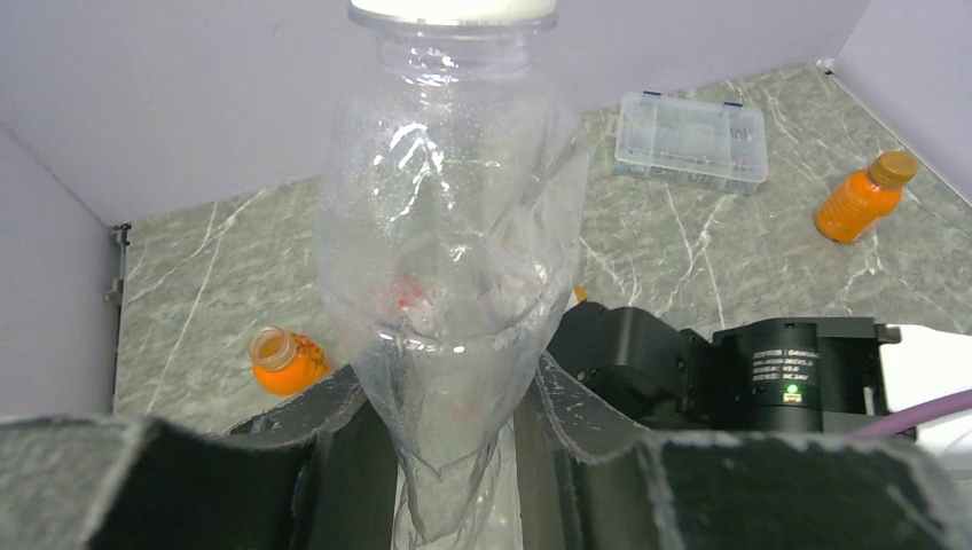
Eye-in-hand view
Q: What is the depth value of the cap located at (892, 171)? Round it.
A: 0.55 meters
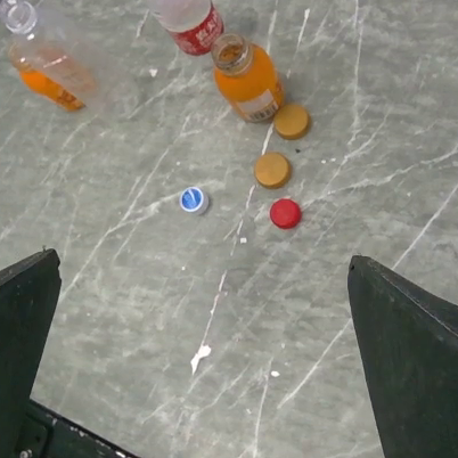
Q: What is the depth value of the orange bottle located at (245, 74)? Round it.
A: 0.49 meters
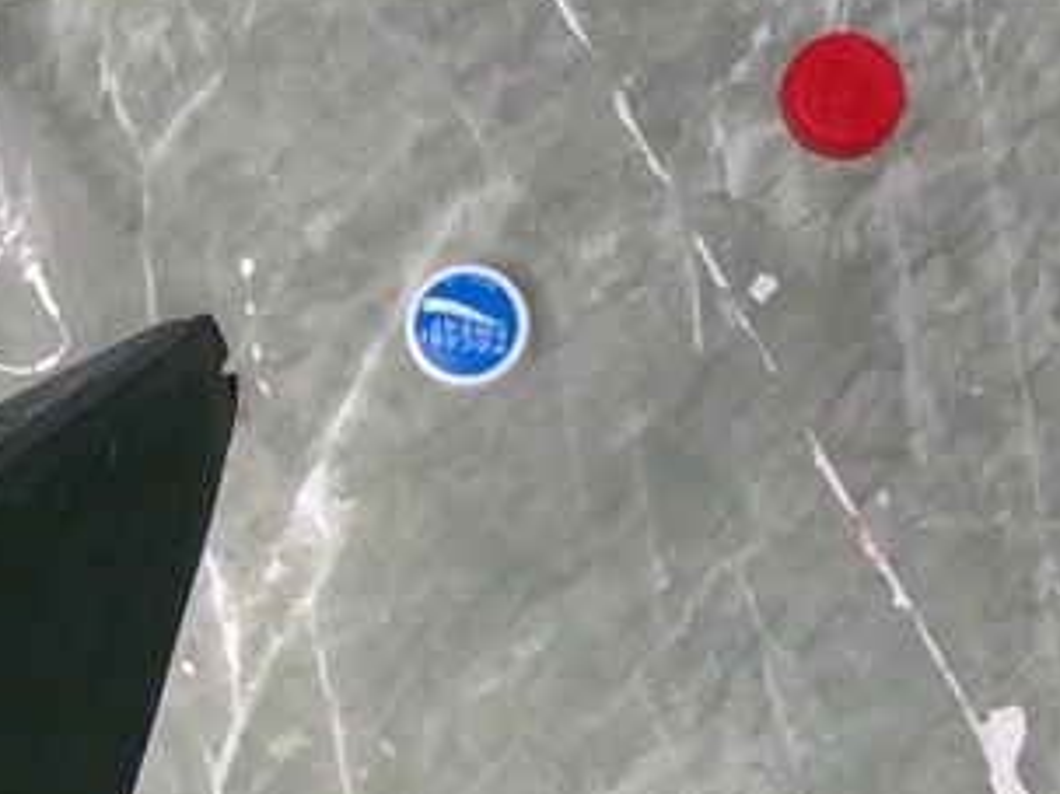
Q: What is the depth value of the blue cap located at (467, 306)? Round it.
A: 0.36 meters
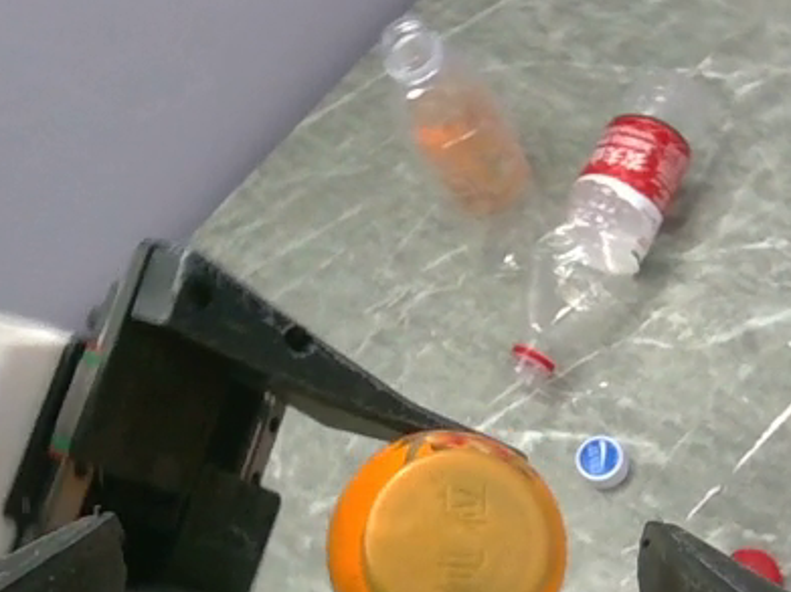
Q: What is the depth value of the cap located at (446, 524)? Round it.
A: 0.18 meters
